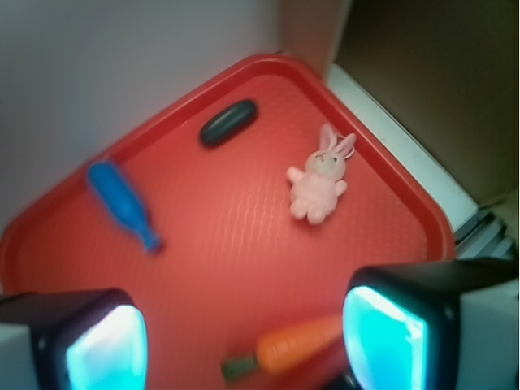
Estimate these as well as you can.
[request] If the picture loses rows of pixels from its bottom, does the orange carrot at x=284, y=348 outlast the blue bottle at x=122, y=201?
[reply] no
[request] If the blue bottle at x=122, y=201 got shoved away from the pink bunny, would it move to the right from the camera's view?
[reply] no
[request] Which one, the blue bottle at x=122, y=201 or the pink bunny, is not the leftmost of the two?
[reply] the pink bunny
